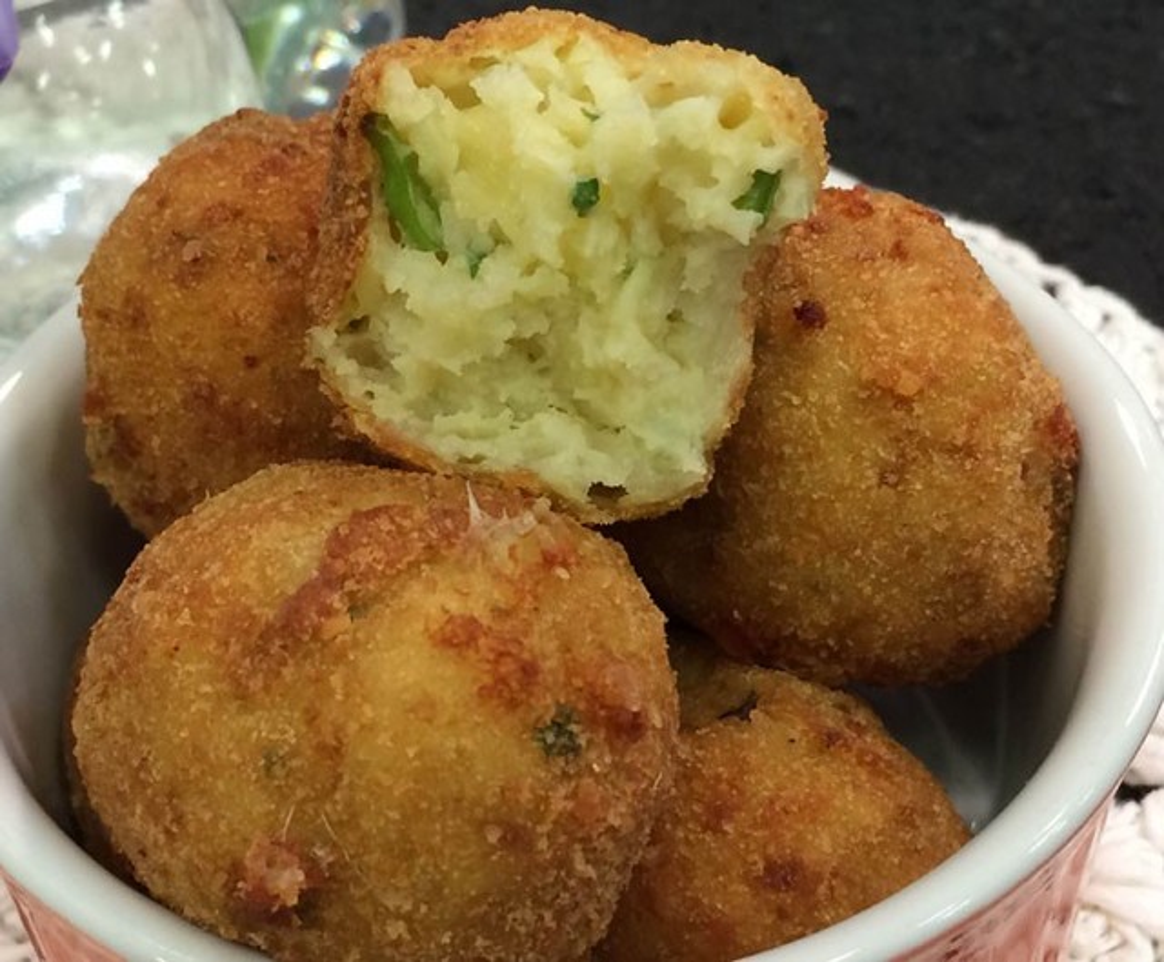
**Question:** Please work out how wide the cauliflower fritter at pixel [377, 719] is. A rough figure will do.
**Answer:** 4 centimetres

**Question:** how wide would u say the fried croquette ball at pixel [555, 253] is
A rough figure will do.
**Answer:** 4 centimetres

